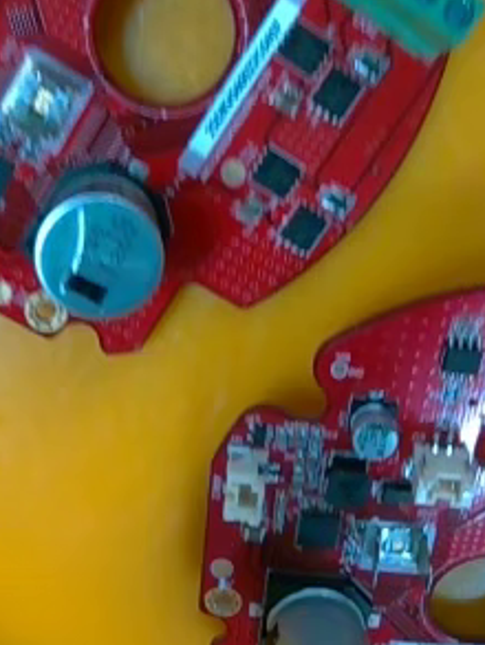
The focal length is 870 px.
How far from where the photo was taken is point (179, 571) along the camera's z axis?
14.4 centimetres

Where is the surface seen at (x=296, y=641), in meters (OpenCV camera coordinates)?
(0.008, 0.047, 0.125)

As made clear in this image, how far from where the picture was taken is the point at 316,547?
5.22 inches

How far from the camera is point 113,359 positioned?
134mm

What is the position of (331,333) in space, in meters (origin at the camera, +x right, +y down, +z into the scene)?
(0.014, 0.002, 0.133)

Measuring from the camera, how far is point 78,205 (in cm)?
10.5

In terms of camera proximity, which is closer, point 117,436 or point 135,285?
point 135,285

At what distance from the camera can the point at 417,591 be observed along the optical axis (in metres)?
0.136

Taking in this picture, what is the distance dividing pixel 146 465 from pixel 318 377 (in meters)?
0.035

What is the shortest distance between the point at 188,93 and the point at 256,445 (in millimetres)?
51

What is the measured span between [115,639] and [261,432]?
5.2cm

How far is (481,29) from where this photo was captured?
12.1 centimetres

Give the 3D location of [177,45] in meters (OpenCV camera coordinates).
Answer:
(-0.009, -0.037, 0.119)

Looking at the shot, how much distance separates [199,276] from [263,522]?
0.127 ft

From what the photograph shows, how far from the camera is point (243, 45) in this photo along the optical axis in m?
0.117

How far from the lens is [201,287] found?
13.1 cm

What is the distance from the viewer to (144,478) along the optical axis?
140mm

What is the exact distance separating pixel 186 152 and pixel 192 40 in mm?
15

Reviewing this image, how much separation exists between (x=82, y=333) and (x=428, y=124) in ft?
0.195

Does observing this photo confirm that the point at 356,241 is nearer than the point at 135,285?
No

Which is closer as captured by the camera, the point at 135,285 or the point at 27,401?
the point at 135,285
